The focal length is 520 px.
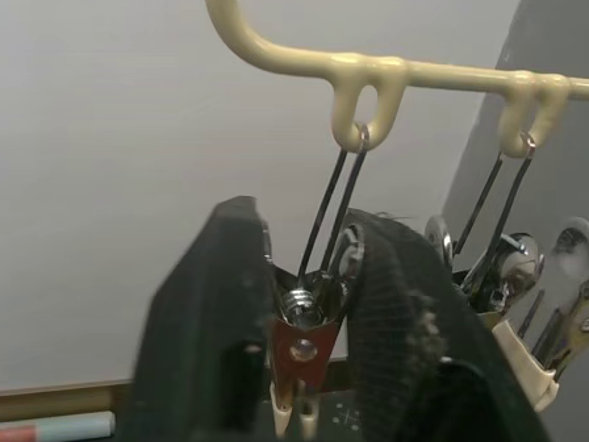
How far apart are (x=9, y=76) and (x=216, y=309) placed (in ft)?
1.872

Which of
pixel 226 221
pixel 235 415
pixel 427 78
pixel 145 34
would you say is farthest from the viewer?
pixel 145 34

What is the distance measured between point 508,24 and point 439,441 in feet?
2.419

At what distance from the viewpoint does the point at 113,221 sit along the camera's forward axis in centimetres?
66.5

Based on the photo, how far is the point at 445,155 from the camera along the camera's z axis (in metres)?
0.775

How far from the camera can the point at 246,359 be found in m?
0.065

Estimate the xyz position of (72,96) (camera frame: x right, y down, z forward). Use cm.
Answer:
(-25.2, -14.0, 56.1)

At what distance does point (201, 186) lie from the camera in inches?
26.58

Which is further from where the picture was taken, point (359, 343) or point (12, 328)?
point (12, 328)

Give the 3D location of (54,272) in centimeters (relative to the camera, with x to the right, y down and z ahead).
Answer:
(-32.8, 7.1, 68.5)

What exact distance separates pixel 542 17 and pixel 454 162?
0.746 feet

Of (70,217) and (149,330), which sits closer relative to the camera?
(149,330)

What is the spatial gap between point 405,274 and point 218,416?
3.4 cm

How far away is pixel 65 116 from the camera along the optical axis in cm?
57.0

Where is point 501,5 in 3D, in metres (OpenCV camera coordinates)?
(0.274, -0.285, 0.683)

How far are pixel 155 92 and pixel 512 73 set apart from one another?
0.515m

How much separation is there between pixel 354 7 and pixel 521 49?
0.795 ft

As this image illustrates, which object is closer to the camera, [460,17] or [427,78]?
[427,78]

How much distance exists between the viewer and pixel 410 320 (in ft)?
0.235

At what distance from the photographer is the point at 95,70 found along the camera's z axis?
552 millimetres

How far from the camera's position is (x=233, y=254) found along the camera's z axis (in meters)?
0.077

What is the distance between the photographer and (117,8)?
523mm

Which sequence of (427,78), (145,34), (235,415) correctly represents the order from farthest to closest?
(145,34), (427,78), (235,415)
